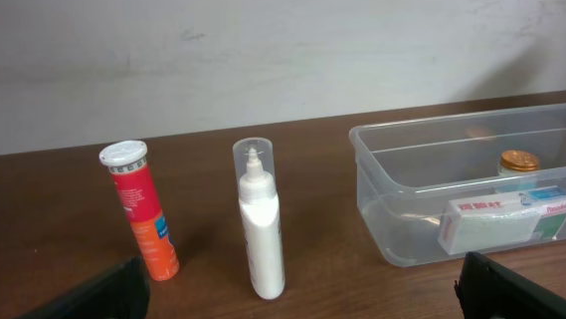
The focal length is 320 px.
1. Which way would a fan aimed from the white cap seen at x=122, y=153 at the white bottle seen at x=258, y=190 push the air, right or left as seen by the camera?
right
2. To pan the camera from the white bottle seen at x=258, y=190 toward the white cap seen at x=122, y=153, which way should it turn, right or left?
left
